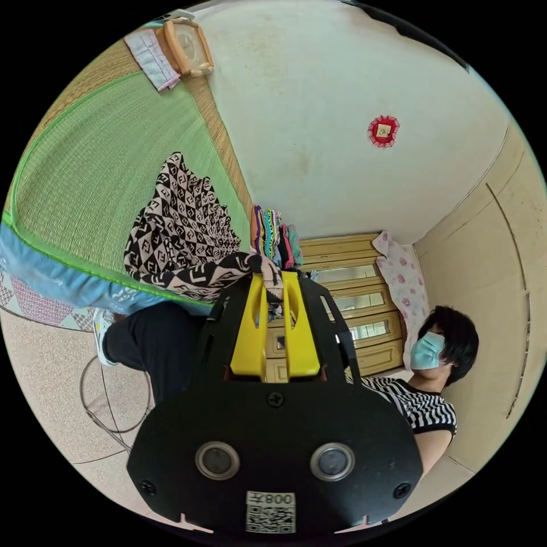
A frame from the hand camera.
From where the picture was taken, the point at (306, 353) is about three inches away.
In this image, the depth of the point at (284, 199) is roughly forty-nine inches.
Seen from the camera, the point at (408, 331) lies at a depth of fifty inches.
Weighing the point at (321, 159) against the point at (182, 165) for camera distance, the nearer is the point at (182, 165).
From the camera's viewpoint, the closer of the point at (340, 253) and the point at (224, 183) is the point at (224, 183).
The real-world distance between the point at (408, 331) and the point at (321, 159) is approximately seventy inches.
